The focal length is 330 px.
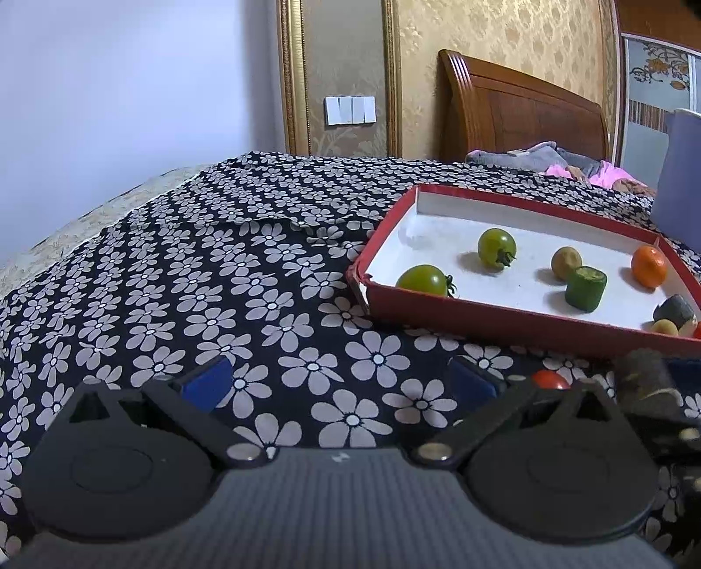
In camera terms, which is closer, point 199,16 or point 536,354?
point 536,354

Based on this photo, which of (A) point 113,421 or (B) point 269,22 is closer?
(A) point 113,421

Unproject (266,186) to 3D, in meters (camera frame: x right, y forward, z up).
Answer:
(-0.118, 0.498, 0.147)

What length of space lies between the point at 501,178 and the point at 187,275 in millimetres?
522

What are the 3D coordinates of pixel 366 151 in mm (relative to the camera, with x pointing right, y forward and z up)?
(87, 1016, 417)

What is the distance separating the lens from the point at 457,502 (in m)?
0.045

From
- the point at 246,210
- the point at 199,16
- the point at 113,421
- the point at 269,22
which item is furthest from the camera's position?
the point at 269,22

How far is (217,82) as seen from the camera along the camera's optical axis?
30.53 inches

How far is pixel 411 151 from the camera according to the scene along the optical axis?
3.707 ft

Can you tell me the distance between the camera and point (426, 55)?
97.7cm

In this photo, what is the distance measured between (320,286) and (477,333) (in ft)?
0.390

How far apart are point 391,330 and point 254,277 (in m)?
0.124

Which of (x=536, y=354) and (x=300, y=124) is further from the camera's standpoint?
(x=300, y=124)

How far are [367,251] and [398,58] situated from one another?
983 millimetres

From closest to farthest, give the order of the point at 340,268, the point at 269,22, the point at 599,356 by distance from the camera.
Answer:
the point at 599,356
the point at 340,268
the point at 269,22

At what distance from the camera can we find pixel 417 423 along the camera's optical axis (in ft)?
0.465

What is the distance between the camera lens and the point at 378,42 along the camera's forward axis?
0.848 meters

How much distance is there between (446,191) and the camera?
0.328 metres

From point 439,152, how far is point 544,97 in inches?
30.87

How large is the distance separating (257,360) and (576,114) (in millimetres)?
2208

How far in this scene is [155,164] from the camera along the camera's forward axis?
2.534ft

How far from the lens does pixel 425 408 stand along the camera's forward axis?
0.501 ft

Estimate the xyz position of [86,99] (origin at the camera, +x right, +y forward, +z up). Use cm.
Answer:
(-67.3, 56.9, 47.7)
